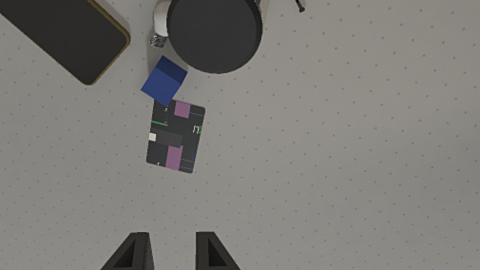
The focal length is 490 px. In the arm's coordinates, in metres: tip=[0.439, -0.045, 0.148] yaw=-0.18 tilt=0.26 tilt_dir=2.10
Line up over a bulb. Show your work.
Bulb: at (160, 25)
Where the gripper would land: (249, 12)
Offset right in the image ≈ -0.087 m
Offset up in the image ≈ -0.045 m
Image right, in the arm's axes = (cos(yaw), sin(yaw)) = (cos(-0.18), sin(-0.18)) = (0.984, -0.179)
Image up, in the arm's axes = (-sin(yaw), cos(yaw)) = (0.179, 0.984)
Move = offset right · image right + offset up · image up = -0.087 · (0.984, -0.179) + (-0.045) · (0.179, 0.984) = (-0.094, -0.029) m
Target = tip + move = (0.439, -0.045) + (-0.094, -0.029) = (0.345, -0.074) m
Distance to move = √((-0.094)² + (-0.029)²) = 0.098 m
Already lined up (within 0.02 m)? 0.098 ≥ 0.02, so no
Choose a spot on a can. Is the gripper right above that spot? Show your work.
Can: at (221, 9)
Where the gripper would land: (249, 12)
Offset right in the image ≈ -0.018 m
Offset up in the image ≈ 0.001 m
Image right, in the arm's axes = (cos(yaw), sin(yaw)) = (cos(-0.18), sin(-0.18)) = (0.984, -0.179)
Image up, in the arm's axes = (-sin(yaw), cos(yaw)) = (0.179, 0.984)
Move = offset right · image right + offset up · image up = -0.018 · (0.984, -0.179) + 0.001 · (0.179, 0.984) = (-0.018, 0.004) m
Target = tip + move = (0.439, -0.045) + (-0.018, 0.004) = (0.421, -0.041) m
Distance to move = √((-0.018)² + 0.004²) = 0.018 m
Lined up (within 0.02 m)? 0.018 < 0.02, so yes
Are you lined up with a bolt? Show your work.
Bolt: at (297, 3)
Where the gripper would land: (249, 12)
Offset right in the image ≈ 0.031 m
Offset up in the image ≈ -0.026 m
Image right, in the arm's axes = (cos(yaw), sin(yaw)) = (cos(-0.18), sin(-0.18)) = (0.984, -0.179)
Image up, in the arm's axes = (-sin(yaw), cos(yaw)) = (0.179, 0.984)
Move = offset right · image right + offset up · image up = 0.031 · (0.984, -0.179) + (-0.026) · (0.179, 0.984) = (0.026, -0.031) m
Target = tip + move = (0.439, -0.045) + (0.026, -0.031) = (0.465, -0.076) m
Distance to move = √(0.026² + (-0.031)²) = 0.040 m
Lined up (within 0.02 m)? 0.040 ≥ 0.02, so no
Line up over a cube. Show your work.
Cube: at (164, 81)
Where the gripper would land: (249, 12)
Offset right in the image ≈ -0.084 m
Offset up in the image ≈ -0.096 m
Image right, in the arm's axes = (cos(yaw), sin(yaw)) = (cos(-0.18), sin(-0.18)) = (0.984, -0.179)
Image up, in the arm's axes = (-sin(yaw), cos(yaw)) = (0.179, 0.984)
Move = offset right · image right + offset up · image up = -0.084 · (0.984, -0.179) + (-0.096) · (0.179, 0.984) = (-0.100, -0.079) m
Target = tip + move = (0.439, -0.045) + (-0.100, -0.079) = (0.339, -0.124) m
Distance to move = √((-0.100)² + (-0.079)²) = 0.127 m
Already lined up (within 0.02 m)? 0.127 ≥ 0.02, so no
